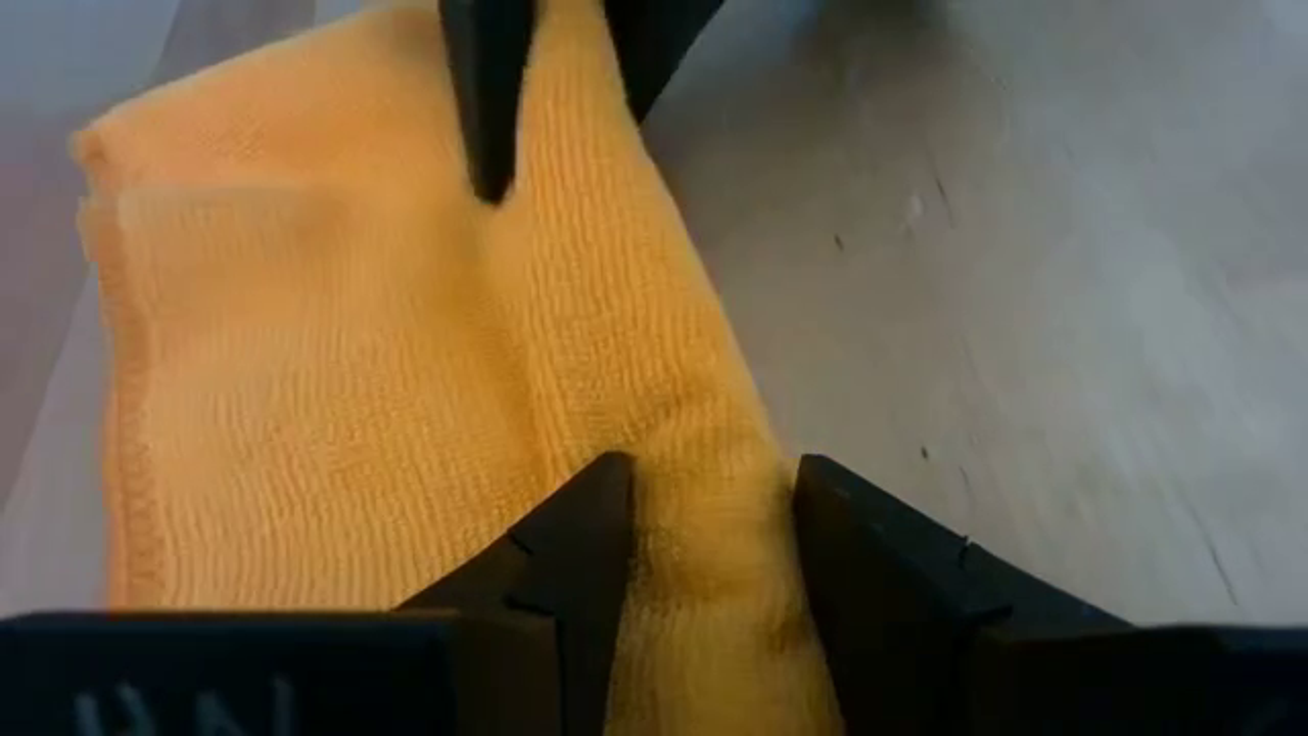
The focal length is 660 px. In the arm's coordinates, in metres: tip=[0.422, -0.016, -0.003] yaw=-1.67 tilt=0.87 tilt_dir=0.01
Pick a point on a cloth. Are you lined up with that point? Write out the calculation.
Cloth: at (397, 346)
Spot straight below the gripper: (721, 489)
Gap right in the picture ≈ -0.058 m
Gap up in the picture ≈ 0.027 m
Picture right, in the arm's axes = (cos(yaw), sin(yaw)) = (cos(-1.67), sin(-1.67)) = (-0.099, -0.995)
Picture up, in the arm's axes = (-sin(yaw), cos(yaw)) = (0.995, -0.099)
Move = gap right × picture right + gap up × picture up = -0.058 × (-0.099, -0.995) + 0.027 × (0.995, -0.099) = (0.033, 0.055) m
Target = tip + move = (0.422, -0.016) + (0.033, 0.055) = (0.455, 0.039) m
Length of the move = √(0.033² + 0.055²) = 0.064 m
Lined up (within 0.02 m)? 0.064 ≥ 0.02, so no
